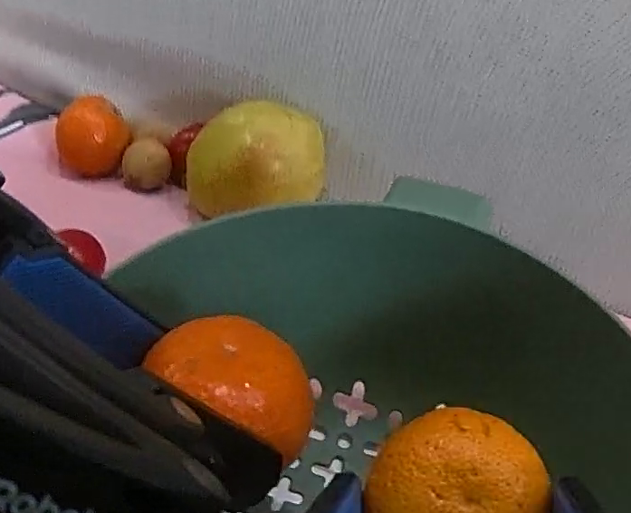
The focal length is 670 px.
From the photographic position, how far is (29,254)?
0.464 feet

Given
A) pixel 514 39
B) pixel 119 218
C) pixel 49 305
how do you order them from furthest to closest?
pixel 119 218 > pixel 514 39 > pixel 49 305

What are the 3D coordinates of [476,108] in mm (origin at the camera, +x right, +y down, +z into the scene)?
(71, -68, 298)

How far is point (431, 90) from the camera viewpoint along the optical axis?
0.996 feet

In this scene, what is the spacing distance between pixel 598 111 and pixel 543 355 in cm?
13.6

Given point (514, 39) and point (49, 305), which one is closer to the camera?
point (49, 305)

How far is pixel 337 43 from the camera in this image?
0.315 metres

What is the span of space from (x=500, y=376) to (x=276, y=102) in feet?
0.592

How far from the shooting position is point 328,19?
313 mm

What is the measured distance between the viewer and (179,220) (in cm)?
33.1

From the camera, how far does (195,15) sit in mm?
342

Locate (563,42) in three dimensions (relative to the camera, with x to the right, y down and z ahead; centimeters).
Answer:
(10.3, -9.5, 27.1)

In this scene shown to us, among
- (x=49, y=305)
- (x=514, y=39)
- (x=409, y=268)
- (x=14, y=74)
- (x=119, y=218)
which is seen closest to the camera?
(x=49, y=305)

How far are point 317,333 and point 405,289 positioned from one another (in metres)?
0.036

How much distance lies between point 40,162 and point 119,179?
0.156ft

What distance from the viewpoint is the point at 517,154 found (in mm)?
297

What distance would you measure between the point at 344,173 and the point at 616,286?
14.4 cm

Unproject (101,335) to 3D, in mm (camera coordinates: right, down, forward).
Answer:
(-53, 18, 160)

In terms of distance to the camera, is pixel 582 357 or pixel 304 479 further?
pixel 304 479

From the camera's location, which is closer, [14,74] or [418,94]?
[418,94]

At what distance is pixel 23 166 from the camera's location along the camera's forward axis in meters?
0.345

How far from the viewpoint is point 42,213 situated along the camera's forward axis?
32.4 cm

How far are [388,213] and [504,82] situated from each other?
12.3 cm
